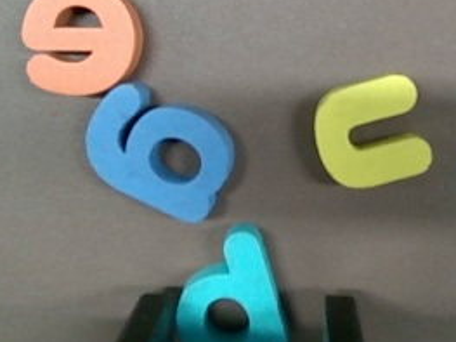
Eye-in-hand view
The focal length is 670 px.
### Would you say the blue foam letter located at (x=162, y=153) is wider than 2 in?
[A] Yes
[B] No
B

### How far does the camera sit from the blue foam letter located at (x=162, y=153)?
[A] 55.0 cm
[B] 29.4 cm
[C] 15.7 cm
C

